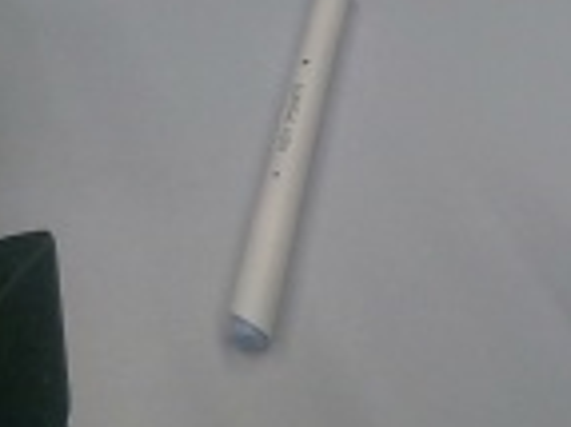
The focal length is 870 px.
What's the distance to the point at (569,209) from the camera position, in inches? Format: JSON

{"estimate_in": 10.2}

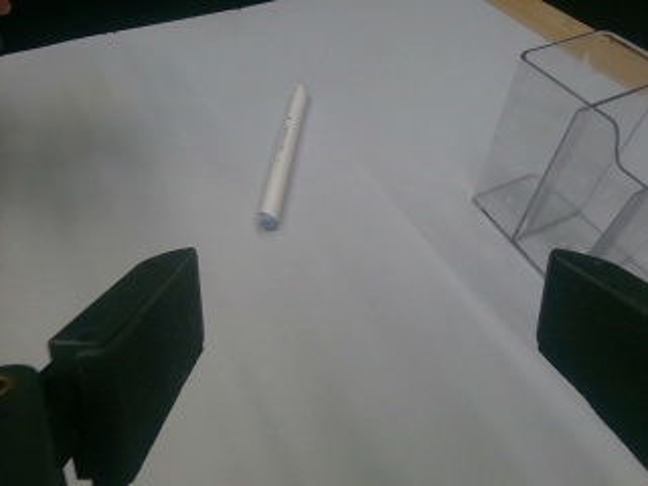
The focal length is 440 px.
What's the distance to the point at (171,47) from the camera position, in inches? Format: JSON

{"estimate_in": 16.4}

